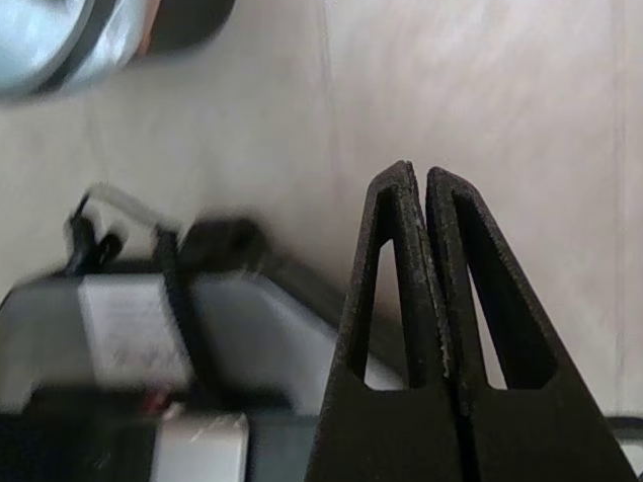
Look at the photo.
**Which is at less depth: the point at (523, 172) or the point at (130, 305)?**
point at (130, 305)

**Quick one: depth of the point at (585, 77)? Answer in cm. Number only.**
63.1

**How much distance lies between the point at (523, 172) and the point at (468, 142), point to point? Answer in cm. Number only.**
6.6

